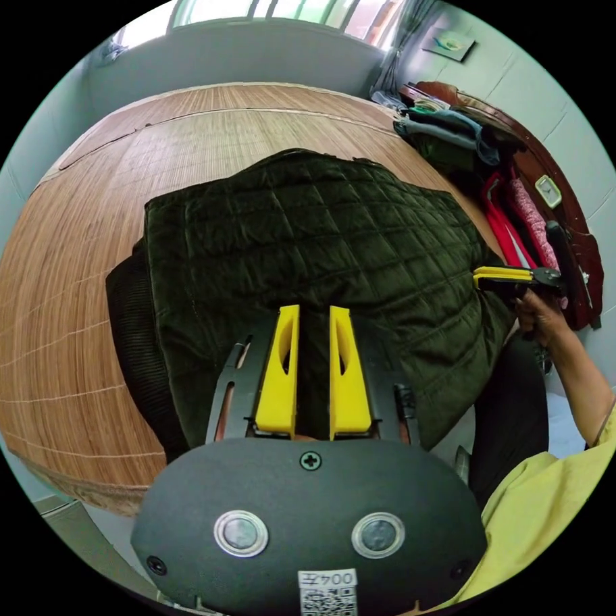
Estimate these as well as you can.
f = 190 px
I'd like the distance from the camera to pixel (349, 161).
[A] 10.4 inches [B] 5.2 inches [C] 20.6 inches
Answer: A
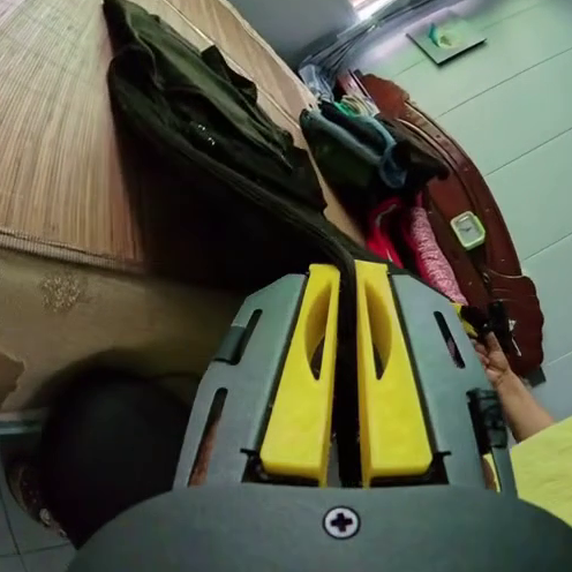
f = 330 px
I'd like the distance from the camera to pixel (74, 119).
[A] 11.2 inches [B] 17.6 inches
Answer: A
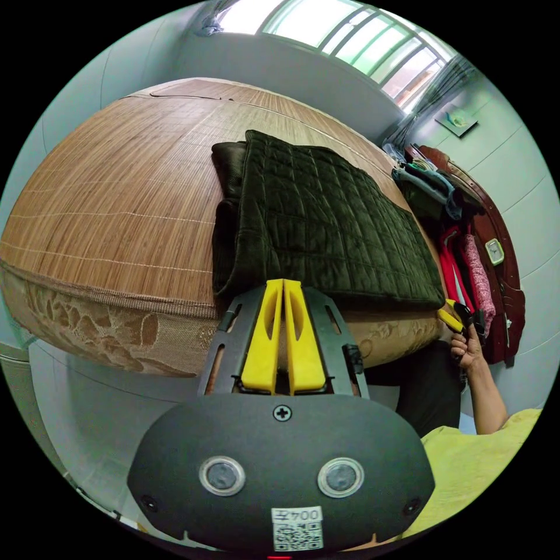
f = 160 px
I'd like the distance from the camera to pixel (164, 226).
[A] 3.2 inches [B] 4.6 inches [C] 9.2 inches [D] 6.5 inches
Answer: D
